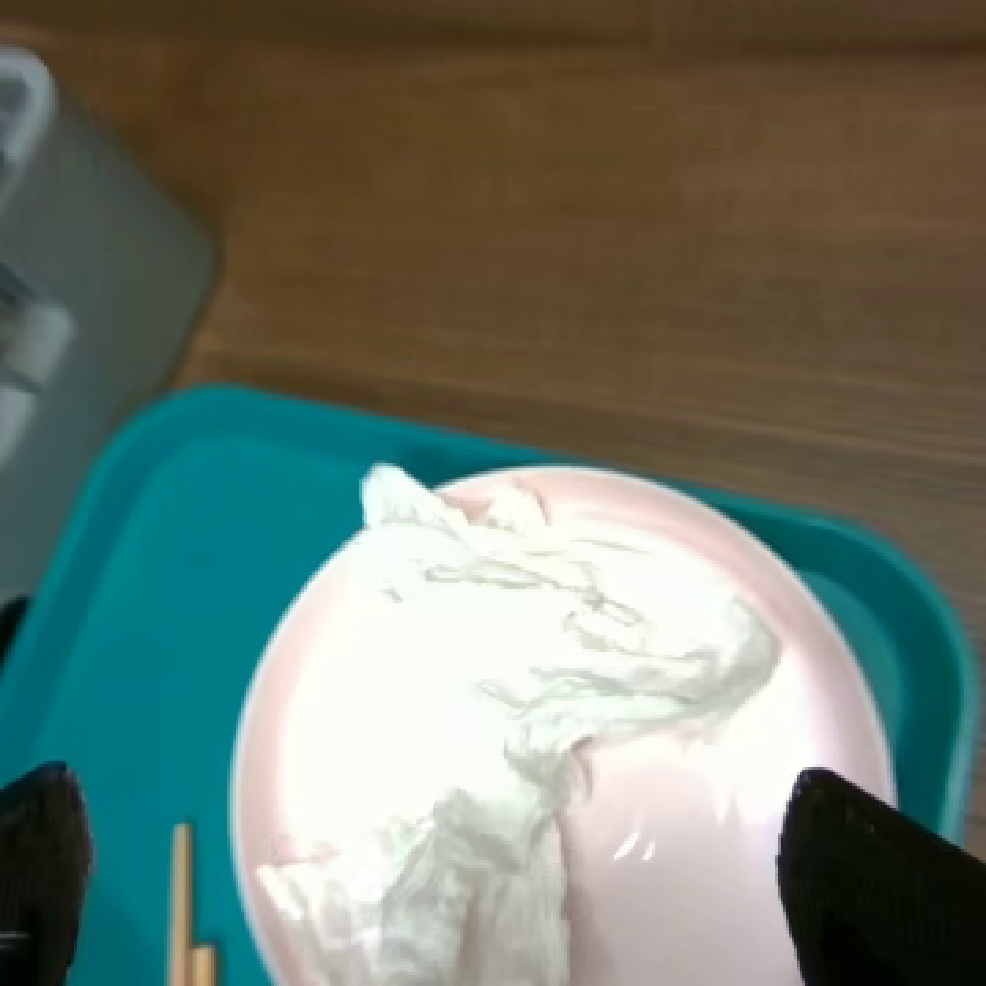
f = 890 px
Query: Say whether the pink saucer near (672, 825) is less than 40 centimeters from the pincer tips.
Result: yes
